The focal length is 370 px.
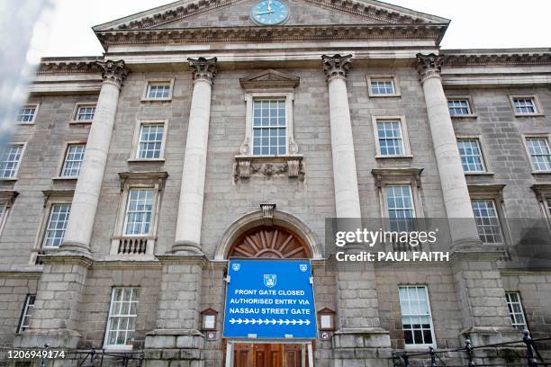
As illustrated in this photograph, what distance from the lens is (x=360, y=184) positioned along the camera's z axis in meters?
16.6

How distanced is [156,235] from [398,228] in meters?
10.3

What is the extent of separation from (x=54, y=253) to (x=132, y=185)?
4.14 m

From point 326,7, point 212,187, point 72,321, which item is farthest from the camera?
point 326,7

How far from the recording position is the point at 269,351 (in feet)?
46.9

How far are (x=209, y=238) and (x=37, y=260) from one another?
26.9 ft

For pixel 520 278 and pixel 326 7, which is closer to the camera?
pixel 520 278

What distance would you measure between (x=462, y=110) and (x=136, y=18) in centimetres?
1836

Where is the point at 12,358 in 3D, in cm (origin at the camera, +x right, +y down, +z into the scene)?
(-921, 612, 1306)

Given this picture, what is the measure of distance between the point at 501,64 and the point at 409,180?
10327 mm

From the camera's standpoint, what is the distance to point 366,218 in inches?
629

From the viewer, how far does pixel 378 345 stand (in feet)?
42.6

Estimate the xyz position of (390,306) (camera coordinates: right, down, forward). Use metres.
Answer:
(4.44, 4.76, 14.46)

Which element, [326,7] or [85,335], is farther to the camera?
[326,7]

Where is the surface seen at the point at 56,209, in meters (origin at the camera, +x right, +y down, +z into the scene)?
(-10.70, 1.25, 18.23)

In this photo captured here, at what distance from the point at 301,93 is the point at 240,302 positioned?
413 inches

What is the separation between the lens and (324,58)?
18.8 m

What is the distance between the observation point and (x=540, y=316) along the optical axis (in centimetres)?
1545

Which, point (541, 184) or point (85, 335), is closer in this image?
point (85, 335)

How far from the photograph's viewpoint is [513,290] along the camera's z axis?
15891 millimetres

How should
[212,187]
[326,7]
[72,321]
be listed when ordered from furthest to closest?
[326,7] → [212,187] → [72,321]

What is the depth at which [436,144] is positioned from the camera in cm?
1714

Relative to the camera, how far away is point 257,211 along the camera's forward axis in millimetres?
16016
